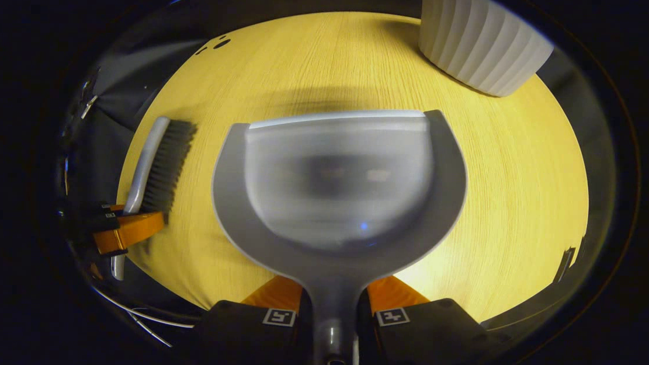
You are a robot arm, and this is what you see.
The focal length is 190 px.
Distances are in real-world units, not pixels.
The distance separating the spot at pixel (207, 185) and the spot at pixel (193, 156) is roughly 6.7 cm.
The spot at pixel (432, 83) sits 21.0 cm from the camera.
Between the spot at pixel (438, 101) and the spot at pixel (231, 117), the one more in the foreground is the spot at pixel (438, 101).
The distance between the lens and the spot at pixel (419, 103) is 20.3 cm.
